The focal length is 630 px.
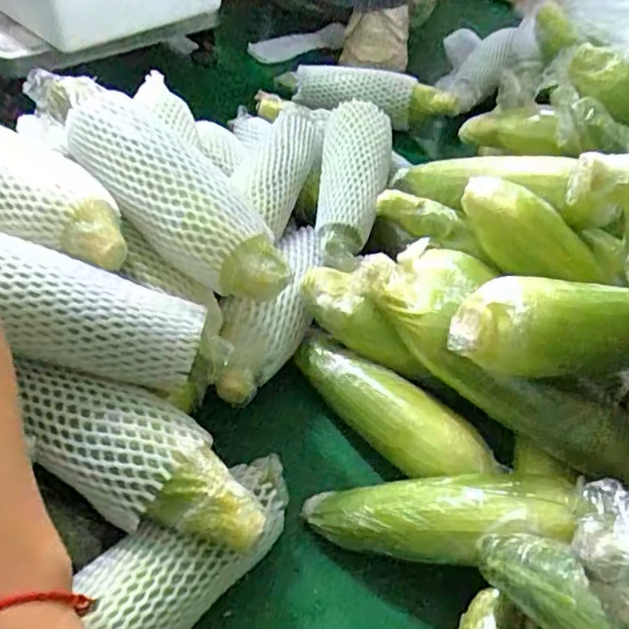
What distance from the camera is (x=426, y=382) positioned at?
0.530 metres

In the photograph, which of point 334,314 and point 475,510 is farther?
point 334,314

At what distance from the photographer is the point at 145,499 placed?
0.396 m

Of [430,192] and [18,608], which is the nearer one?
[18,608]

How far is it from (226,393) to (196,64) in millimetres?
723

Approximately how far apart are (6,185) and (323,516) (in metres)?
0.328

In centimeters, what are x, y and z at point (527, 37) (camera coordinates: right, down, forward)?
(28.3, -36.8, 83.6)

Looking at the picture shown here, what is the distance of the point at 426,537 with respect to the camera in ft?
1.418

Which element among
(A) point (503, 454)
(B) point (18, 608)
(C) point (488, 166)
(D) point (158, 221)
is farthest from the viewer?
(C) point (488, 166)

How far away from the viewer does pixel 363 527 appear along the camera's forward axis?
45.0cm

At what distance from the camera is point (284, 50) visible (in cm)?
101.6

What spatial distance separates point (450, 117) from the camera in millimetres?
904

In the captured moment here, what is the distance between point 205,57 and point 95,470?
2.644 feet

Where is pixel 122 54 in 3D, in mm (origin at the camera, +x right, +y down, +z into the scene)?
(-282, -381, 922)

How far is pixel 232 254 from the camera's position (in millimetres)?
445

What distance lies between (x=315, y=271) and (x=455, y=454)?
20.0 centimetres

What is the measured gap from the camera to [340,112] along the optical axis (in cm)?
70.4

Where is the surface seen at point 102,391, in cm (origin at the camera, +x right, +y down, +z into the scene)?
(-14.2, 5.2, 42.2)

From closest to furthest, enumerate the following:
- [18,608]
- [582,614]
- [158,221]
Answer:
[18,608] < [582,614] < [158,221]

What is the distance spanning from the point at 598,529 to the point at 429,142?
0.778 m

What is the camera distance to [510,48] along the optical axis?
833 millimetres

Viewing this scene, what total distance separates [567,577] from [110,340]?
1.006ft

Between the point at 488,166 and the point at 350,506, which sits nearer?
the point at 350,506
